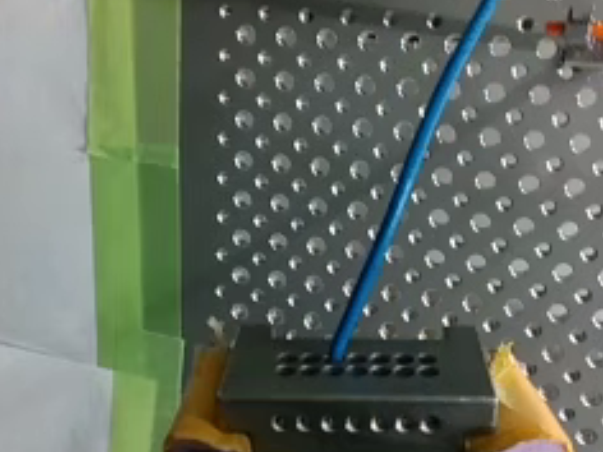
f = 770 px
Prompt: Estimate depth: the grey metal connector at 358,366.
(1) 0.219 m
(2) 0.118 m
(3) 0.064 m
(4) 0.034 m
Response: 2

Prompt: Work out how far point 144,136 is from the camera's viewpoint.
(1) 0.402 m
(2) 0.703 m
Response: 1

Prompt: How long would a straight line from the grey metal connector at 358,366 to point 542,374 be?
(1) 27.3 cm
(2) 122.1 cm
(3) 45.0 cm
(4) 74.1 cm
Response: 1

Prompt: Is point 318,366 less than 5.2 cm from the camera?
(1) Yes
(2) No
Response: 2

